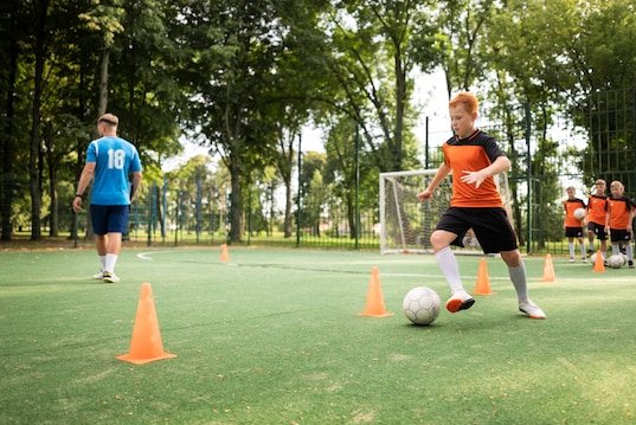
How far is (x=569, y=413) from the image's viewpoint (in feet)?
7.97

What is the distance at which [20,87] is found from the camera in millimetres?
27927

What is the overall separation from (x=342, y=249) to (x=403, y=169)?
6248mm

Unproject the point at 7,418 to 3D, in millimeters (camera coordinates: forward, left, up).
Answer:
(2448, 1335, -887)

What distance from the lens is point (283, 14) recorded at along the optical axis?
93.0ft

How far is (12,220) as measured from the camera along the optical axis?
74.7 feet

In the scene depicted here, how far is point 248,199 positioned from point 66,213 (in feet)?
31.8

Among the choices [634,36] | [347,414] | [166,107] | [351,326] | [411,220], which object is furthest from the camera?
[166,107]

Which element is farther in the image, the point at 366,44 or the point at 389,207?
the point at 366,44

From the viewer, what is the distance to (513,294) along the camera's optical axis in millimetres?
6918

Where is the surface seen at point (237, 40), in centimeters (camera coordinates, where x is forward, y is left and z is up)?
(2619, 378, 807)

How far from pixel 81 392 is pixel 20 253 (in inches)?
620

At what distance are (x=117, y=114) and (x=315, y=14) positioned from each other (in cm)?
1145

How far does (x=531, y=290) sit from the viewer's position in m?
7.28

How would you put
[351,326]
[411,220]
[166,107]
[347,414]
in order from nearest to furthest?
[347,414]
[351,326]
[411,220]
[166,107]

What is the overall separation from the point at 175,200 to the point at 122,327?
1005 inches

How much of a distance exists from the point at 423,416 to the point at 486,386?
0.61 metres

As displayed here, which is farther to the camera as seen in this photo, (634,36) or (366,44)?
(366,44)

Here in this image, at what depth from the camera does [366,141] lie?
30.2m

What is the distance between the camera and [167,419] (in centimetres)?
243

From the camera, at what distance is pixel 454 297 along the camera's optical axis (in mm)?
4620

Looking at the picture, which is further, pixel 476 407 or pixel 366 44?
pixel 366 44

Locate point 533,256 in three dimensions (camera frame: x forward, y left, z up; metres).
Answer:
(17.95, -7.01, -1.42)
